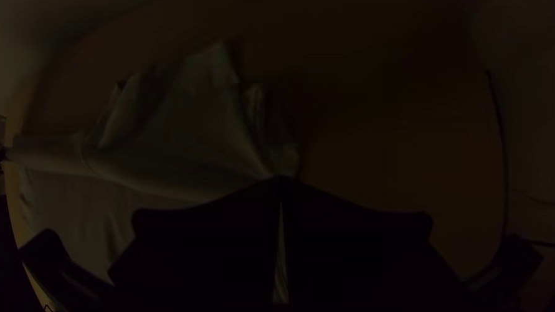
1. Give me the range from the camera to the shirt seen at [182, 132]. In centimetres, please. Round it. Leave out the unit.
16
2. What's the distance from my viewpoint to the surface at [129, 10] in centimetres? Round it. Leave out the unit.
20
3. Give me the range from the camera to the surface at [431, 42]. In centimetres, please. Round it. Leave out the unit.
18
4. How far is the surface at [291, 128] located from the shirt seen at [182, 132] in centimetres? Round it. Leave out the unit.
9
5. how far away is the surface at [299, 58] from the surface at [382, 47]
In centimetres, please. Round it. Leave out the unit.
9
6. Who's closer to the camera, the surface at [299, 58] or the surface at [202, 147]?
surface at [202, 147]
